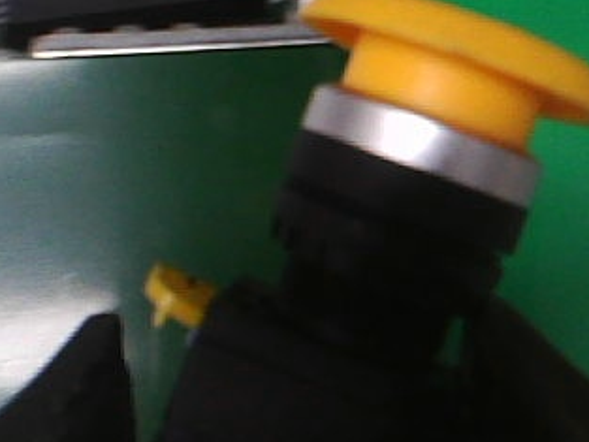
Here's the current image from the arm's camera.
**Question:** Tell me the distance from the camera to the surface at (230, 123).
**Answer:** 0.20 m

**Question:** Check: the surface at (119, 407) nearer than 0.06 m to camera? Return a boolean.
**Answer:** false

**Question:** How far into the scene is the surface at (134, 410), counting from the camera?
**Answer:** 0.09 m

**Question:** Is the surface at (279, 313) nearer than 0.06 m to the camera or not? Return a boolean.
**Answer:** false

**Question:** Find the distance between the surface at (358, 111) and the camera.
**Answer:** 0.10 m

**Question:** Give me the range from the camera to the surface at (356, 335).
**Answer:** 0.10 m

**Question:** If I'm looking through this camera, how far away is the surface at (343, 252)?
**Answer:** 0.10 m

